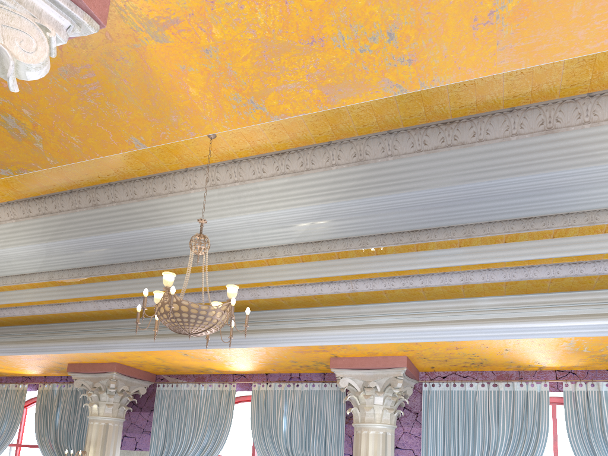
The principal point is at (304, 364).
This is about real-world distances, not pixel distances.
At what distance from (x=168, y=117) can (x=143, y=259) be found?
4.63 metres

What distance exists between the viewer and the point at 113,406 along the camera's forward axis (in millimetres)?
8678

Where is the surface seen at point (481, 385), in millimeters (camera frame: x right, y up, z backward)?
(2536, -290, -7252)

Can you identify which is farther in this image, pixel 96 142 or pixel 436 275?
pixel 436 275

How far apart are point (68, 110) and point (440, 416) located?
6.12 meters

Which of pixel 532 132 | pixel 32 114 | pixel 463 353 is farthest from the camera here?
pixel 463 353

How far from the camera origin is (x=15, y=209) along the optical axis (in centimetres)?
671

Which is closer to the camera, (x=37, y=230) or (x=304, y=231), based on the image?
(x=304, y=231)

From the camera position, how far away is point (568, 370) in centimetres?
689

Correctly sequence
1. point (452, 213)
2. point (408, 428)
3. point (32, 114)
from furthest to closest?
point (408, 428), point (452, 213), point (32, 114)

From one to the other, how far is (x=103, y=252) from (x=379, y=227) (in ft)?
12.2

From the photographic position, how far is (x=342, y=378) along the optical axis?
6.97 meters

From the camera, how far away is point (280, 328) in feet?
21.7

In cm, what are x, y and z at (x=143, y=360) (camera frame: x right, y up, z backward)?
(-253, 7, -803)

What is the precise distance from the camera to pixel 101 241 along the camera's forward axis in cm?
659

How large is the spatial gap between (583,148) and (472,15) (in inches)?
132

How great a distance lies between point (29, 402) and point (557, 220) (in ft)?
34.7

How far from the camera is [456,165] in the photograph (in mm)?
4773

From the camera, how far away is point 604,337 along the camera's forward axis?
5.27 meters

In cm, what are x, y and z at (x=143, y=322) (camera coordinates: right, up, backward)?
(-242, 64, -770)

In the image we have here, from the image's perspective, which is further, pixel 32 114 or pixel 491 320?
pixel 491 320

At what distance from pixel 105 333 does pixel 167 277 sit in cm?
392

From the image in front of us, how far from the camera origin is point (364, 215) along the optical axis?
17.9 ft
